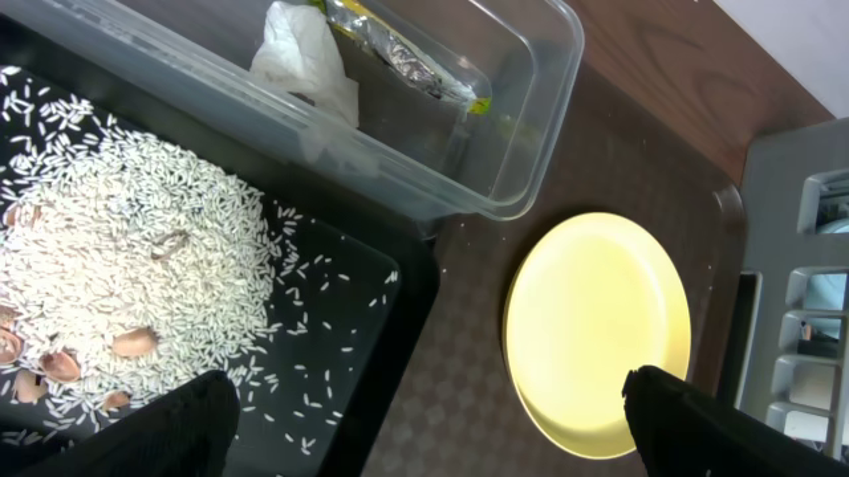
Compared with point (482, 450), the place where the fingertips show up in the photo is higher.
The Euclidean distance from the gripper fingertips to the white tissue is 22 cm.
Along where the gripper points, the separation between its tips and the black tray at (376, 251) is 18 cm.
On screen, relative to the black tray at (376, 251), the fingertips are lower.
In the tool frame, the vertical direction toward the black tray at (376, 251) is down.
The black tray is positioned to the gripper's left.
